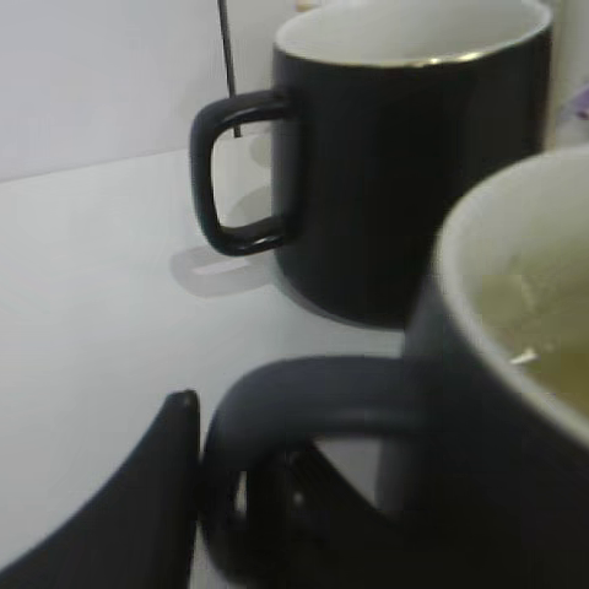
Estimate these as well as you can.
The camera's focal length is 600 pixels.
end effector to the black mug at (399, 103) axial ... 0.07 metres
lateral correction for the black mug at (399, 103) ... Right
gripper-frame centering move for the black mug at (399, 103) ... Right by 0.05 metres, then up by 0.06 metres
